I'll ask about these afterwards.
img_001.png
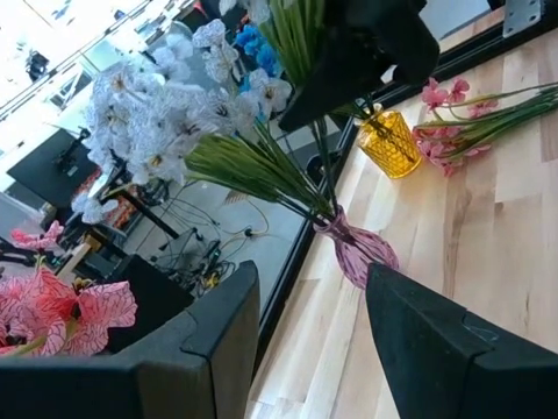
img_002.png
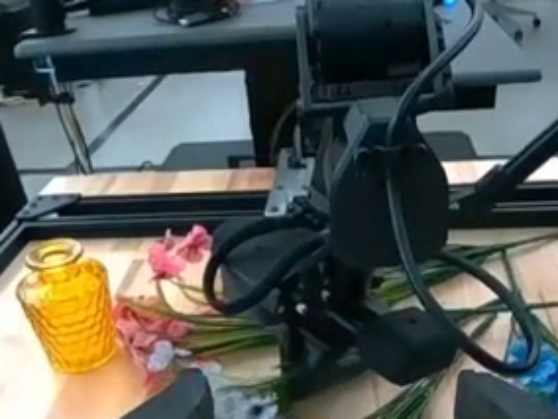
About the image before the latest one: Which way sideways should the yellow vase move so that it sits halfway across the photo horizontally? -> Left.
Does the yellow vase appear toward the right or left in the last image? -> Left.
